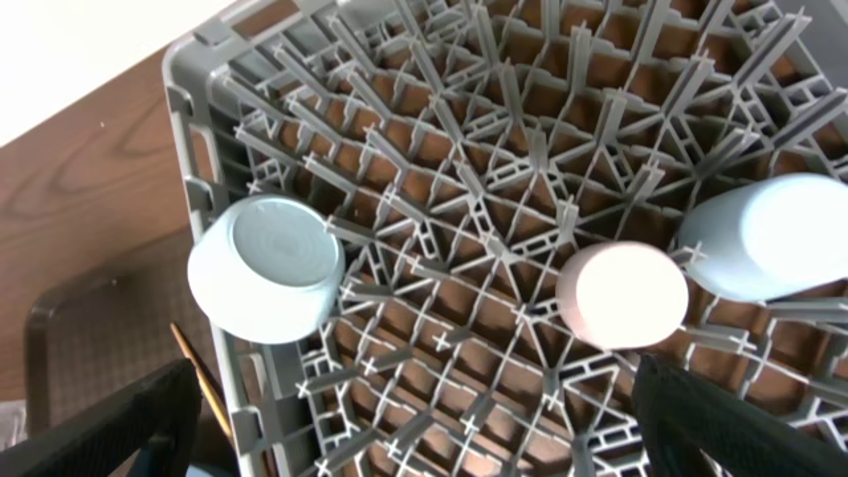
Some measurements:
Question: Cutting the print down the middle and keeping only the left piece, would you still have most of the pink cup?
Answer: No.

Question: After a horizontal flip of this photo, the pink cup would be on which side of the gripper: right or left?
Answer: Left.

